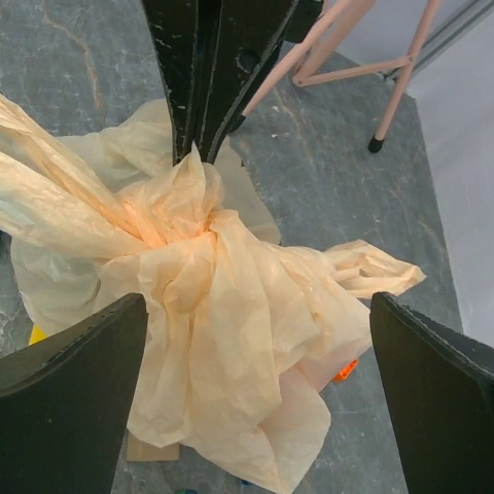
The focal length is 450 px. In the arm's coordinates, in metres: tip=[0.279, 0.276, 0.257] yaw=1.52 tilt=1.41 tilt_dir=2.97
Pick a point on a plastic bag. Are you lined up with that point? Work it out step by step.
Plastic bag: pixel (258, 323)
Where the gripper would land if lowered straight down: (220, 319)
Error right in the image ≈ 0.014 m
Error up in the image ≈ 0.000 m
Image right, in the arm's axes = (cos(yaw), sin(yaw)) = (cos(1.52), sin(1.52)) = (0.051, 0.999)
Image up, in the arm's axes = (-sin(yaw), cos(yaw)) = (-0.999, 0.051)
Move = error right · image right + error up · image up = 0.014 · (0.051, 0.999) + 0.000 · (-0.999, 0.051) = (0.001, 0.014) m
New position = tip + move = (0.279, 0.276) + (0.001, 0.014) = (0.280, 0.290) m
Distance to move = √(0.001² + 0.014²) = 0.014 m
Lined up (within 0.02 m)? 0.014 < 0.02, so yes
